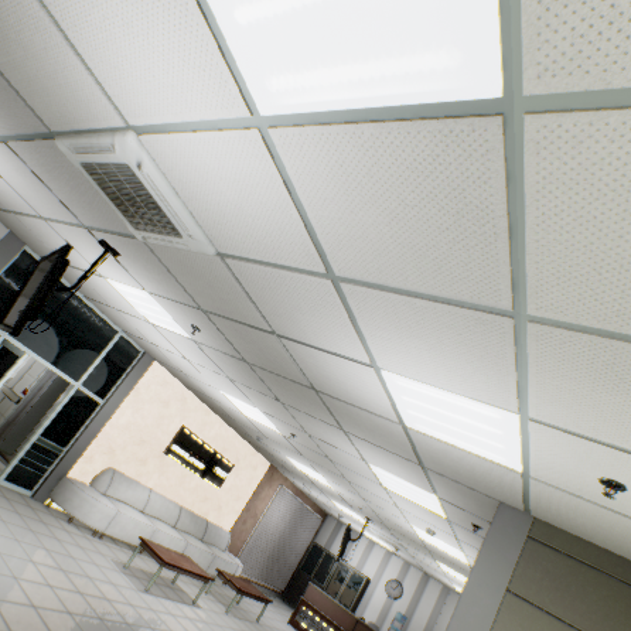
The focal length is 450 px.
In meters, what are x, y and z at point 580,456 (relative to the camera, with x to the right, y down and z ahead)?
(1.58, 0.86, 2.86)

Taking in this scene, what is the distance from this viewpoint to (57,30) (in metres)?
2.14

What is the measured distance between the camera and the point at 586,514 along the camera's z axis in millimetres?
3546

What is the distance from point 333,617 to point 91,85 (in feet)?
43.5

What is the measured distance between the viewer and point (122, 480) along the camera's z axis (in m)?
8.68

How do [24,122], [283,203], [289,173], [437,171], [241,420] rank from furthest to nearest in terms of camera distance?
1. [241,420]
2. [24,122]
3. [283,203]
4. [289,173]
5. [437,171]

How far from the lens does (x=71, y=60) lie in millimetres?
2273

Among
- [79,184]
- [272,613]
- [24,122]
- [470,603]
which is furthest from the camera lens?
[272,613]

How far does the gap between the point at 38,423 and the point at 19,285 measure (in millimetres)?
5330

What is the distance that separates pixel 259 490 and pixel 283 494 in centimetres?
123

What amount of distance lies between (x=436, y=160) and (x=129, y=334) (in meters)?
7.63

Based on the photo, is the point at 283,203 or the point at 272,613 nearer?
the point at 283,203

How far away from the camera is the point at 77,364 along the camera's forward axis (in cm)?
770

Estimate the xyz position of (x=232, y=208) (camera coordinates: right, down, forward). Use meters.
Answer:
(-0.49, -0.61, 2.63)

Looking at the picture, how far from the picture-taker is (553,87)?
130cm

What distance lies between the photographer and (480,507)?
4.92m

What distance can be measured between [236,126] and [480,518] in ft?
16.6

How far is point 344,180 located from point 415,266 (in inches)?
21.1

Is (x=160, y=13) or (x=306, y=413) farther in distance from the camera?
(x=306, y=413)

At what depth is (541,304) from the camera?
199 centimetres

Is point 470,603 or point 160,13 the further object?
point 470,603

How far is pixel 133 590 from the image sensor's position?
6476mm

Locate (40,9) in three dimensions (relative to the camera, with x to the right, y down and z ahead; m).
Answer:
(-1.30, -1.43, 2.08)
